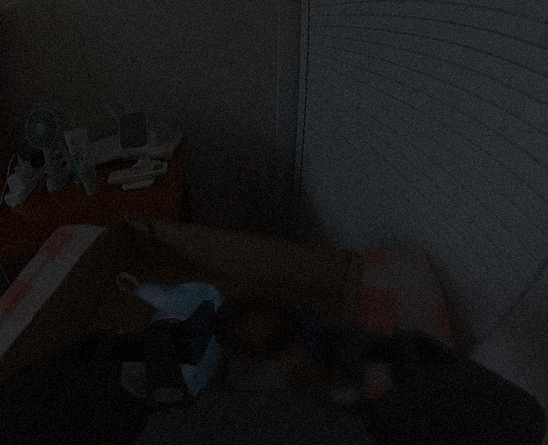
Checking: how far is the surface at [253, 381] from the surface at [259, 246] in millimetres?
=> 124 millimeters
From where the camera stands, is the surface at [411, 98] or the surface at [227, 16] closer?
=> The surface at [411, 98]
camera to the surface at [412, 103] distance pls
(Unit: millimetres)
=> 346 millimeters
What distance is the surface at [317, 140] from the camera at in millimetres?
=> 732 millimeters
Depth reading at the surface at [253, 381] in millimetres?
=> 193 millimeters
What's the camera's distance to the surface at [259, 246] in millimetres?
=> 275 millimeters
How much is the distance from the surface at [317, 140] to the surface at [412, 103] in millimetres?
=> 397 millimeters
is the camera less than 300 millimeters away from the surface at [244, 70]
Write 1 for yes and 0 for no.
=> 0
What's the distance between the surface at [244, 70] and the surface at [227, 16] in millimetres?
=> 169 millimeters
